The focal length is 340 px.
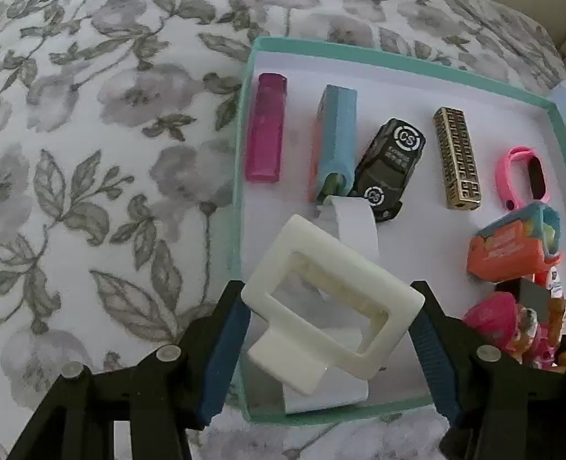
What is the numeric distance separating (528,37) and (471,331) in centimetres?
47.3

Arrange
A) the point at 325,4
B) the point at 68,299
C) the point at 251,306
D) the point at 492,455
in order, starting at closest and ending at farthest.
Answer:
the point at 492,455
the point at 251,306
the point at 68,299
the point at 325,4

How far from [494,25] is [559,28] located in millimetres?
232

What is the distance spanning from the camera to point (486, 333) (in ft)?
0.436

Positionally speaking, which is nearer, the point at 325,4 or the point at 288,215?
the point at 288,215

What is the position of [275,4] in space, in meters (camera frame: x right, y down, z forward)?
(-0.013, -0.202, 0.258)

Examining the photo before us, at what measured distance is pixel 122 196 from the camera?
194mm

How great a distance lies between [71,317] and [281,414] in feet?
0.426

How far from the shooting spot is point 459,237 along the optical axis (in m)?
0.210

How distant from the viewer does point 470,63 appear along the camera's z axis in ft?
0.892

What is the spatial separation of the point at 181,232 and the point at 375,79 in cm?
18.2

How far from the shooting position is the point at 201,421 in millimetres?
69

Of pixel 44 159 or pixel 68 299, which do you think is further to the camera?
pixel 44 159

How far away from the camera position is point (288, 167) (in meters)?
0.209

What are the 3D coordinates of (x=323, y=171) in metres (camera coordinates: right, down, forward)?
(0.021, -0.030, 0.171)

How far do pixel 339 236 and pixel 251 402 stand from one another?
103 mm

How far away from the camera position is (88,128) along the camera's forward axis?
20.4 cm

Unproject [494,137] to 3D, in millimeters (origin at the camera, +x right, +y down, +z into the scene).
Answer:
(181, -78, 243)

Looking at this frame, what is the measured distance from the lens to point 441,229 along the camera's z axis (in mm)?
210

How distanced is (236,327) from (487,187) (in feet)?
0.721

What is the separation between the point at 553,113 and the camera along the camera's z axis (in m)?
0.241

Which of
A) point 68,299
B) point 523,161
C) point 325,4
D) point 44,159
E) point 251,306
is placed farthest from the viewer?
point 325,4
